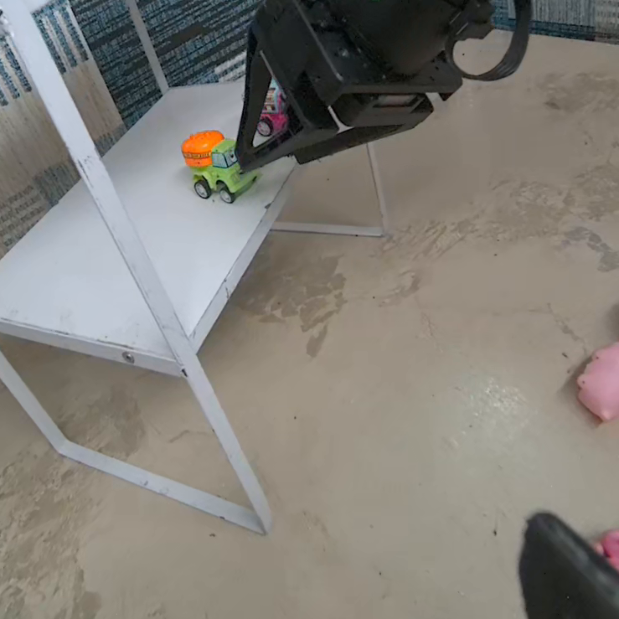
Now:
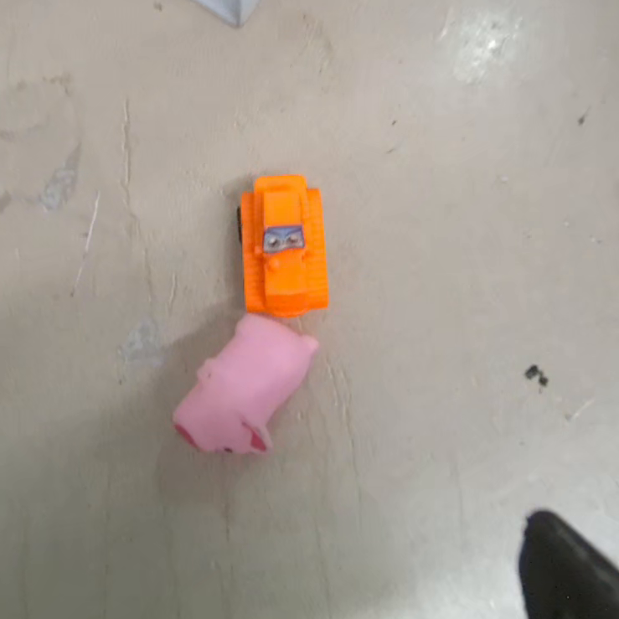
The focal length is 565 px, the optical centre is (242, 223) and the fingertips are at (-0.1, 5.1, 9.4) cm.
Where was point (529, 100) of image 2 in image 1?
[458, 529]
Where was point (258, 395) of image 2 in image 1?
out of view
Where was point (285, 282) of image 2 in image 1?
out of view
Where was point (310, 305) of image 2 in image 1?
out of view
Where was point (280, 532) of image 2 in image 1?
out of view
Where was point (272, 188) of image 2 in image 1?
out of view
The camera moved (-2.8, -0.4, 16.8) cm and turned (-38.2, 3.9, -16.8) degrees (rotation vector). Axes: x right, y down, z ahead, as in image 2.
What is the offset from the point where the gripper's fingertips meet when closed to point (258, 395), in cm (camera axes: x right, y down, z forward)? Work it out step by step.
Same point in image 1: out of view, so can't triangulate
Depth by eye ≈ 17.0 cm
Right of the camera ≈ 0.5 cm
Down from the camera ≈ 4.9 cm
From the fingertips = (right, down, depth) − fingertips = (0.5, 4.9, 17.0) − (-0.1, 5.1, 9.4) = (0.6, -0.2, 7.6) cm
Between the fingers? no
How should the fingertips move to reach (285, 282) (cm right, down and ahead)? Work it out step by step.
Same point in image 1: out of view, so can't triangulate
Depth by eye ≈ 18.5 cm
Right of the camera = (x − centre x) × depth ÷ focal length = (285 − 242) × 18.5 ÷ 565 = 1.4 cm
Down from the camera = (y − centre y) × depth ÷ focal length = (282 − 223) × 18.5 ÷ 565 = 1.9 cm
From the fingertips = (right, down, depth) − fingertips = (1.4, 1.9, 18.5) − (-0.1, 5.1, 9.4) = (1.5, -3.2, 9.1) cm
Between the fingers? no
